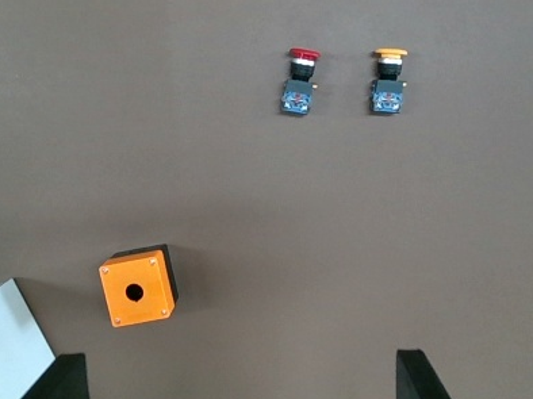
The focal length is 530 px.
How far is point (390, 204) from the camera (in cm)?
67.7
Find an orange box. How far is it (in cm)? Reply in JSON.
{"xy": [140, 286], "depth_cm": 63.1}
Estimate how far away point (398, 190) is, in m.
0.675
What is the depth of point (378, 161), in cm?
67.1
